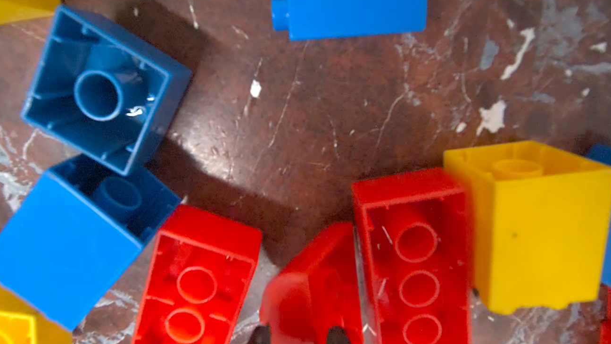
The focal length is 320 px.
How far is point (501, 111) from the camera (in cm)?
11.1
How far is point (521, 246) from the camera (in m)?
0.09
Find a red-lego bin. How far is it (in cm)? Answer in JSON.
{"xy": [207, 247], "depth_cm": 9.7}
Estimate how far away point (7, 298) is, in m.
0.11
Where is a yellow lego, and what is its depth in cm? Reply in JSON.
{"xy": [543, 194], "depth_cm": 8.4}
